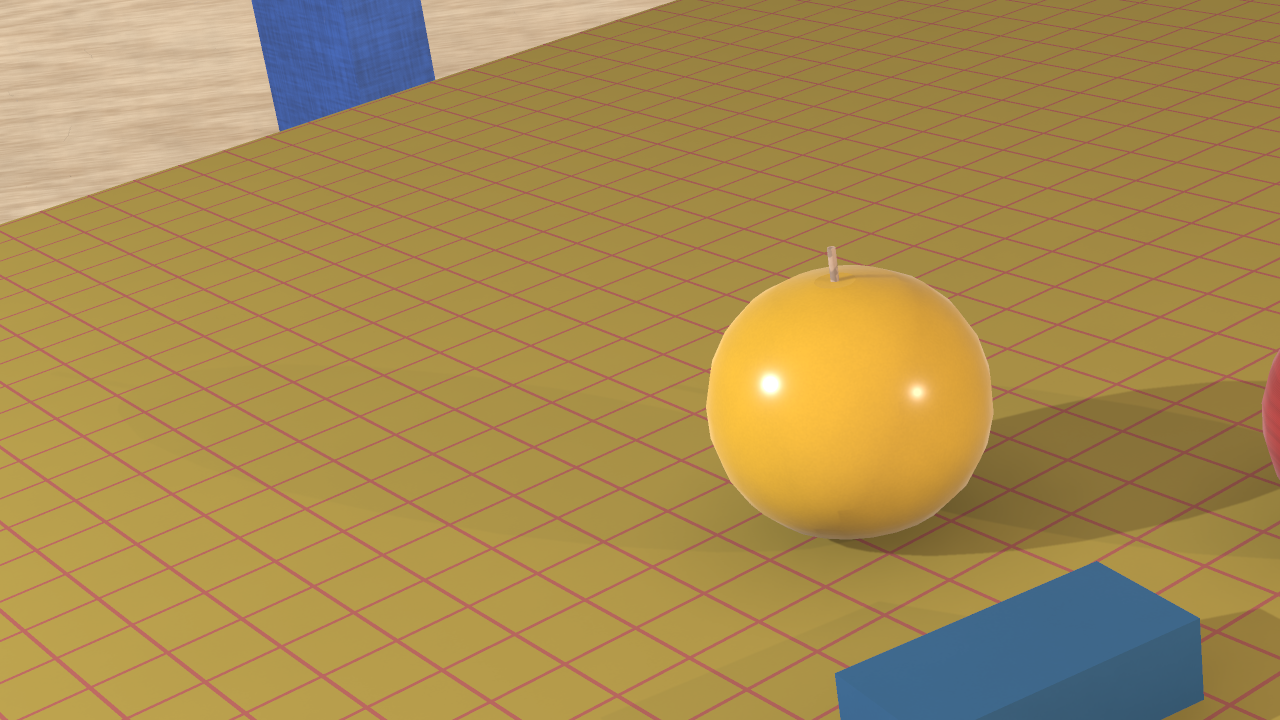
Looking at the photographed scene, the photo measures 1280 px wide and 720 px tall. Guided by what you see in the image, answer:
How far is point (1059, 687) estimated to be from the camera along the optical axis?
538 millimetres

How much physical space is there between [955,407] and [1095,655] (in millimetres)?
106

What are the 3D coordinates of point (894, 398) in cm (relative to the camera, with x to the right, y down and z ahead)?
(7.1, 1.1, 62.2)

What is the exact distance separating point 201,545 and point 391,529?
2.49 inches

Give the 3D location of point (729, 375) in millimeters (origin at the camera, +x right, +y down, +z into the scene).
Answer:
(26, 4, 644)

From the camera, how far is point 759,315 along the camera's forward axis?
0.646 m

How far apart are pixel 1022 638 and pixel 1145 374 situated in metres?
0.208

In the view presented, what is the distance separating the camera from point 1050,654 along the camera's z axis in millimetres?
549

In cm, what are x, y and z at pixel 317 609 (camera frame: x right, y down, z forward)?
(-9.7, 7.5, 67.4)

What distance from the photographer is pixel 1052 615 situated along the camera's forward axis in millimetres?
565

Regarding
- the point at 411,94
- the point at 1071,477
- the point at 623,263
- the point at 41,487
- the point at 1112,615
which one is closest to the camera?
the point at 1112,615

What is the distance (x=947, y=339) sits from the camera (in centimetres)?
63.5

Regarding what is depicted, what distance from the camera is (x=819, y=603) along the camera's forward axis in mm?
635

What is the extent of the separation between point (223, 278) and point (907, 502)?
0.418 m

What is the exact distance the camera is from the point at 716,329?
0.829 metres

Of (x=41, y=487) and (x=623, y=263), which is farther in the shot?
(x=623, y=263)

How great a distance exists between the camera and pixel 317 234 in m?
0.994

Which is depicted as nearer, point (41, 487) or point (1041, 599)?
point (1041, 599)

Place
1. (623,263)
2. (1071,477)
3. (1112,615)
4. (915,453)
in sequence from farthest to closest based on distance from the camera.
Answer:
(623,263), (1071,477), (915,453), (1112,615)

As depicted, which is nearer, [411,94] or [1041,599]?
[1041,599]

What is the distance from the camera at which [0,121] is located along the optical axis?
9.603 ft

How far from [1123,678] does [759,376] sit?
5.53 inches
